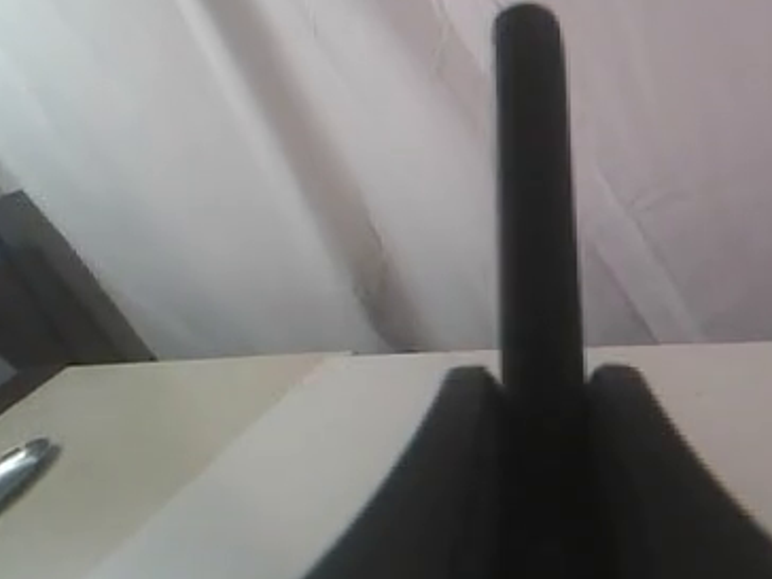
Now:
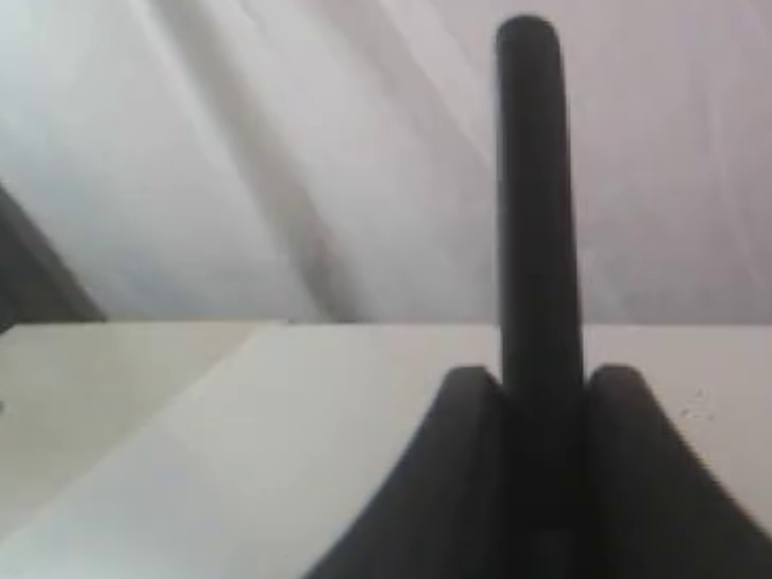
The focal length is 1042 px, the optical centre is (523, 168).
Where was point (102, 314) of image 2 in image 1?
[155, 355]
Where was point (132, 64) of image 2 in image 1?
[188, 100]
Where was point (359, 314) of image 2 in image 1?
[424, 344]
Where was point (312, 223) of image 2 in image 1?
[372, 254]
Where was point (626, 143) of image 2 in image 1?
[711, 158]
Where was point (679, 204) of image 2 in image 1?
[768, 220]
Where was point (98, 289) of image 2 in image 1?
[150, 330]
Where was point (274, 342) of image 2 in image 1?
[340, 375]
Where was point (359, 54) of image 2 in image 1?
[425, 78]
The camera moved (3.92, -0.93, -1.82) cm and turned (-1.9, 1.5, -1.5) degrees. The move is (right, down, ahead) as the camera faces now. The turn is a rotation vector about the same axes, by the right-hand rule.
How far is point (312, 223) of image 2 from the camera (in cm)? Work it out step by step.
Same point in image 1: (372, 254)
Lens distortion: small
Corrected for the turn = (372, 254) rotated by (1.9, -1.5, 1.5) degrees = (343, 215)
Parallax in x = 343 - 312 = 31 px
Pixels from centre = 343 - 523 = -180 px
Depth = (focal length × move right - pixels from centre × move ahead) / parallax = (1042 × 3.92 - (-180) × (-1.82)) / 31 = (4084.64 - 327.6) / 31 = 3757.04 / 31 = 121.2 cm
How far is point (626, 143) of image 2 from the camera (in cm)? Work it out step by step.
Same point in image 1: (711, 158)
Lens distortion: small
Corrected for the turn = (711, 158) rotated by (1.9, -1.5, 1.5) degrees = (684, 128)
Parallax in x = 684 - 626 = 58 px
Pixels from centre = 684 - 523 = 161 px
Depth = (focal length × move right - pixels from centre × move ahead) / parallax = (1042 × 3.92 - 161 × (-1.82)) / 58 = (4084.64 - (-293.02)) / 58 = 4377.66 / 58 = 75.5 cm
